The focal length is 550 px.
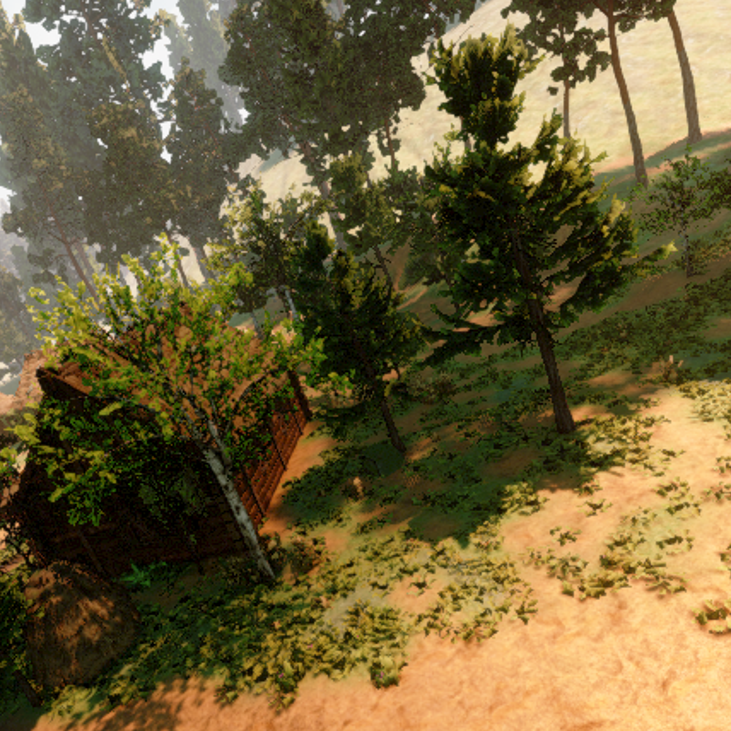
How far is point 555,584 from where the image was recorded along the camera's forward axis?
1271 cm

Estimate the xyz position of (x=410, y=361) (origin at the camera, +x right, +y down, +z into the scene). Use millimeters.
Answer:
(2605, -45, 34798)

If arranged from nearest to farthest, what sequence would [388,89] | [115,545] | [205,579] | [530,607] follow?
1. [530,607]
2. [205,579]
3. [115,545]
4. [388,89]

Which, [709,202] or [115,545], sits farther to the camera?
[709,202]

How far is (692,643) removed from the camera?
404 inches

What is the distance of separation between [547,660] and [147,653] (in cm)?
1087

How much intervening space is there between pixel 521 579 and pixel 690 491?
4.69m

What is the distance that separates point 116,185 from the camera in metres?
68.8

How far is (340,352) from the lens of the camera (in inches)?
784

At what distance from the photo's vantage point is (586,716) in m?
9.54

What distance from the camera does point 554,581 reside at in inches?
505

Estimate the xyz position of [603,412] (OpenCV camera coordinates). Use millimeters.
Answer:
(7503, 1652, 18467)

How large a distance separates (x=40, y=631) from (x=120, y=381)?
928 centimetres

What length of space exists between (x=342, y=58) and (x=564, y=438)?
193ft

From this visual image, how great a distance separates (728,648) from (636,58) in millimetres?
82778

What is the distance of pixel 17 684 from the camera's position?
1423 centimetres

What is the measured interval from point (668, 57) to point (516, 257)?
236 feet

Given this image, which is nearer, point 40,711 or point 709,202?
point 40,711

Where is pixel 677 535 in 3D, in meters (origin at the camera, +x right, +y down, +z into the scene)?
(6.95, 3.93, 12.85)

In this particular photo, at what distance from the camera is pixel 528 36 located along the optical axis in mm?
55393

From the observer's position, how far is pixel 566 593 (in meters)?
12.4

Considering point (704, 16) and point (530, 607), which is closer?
point (530, 607)

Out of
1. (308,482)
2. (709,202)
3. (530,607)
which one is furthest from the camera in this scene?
(709,202)
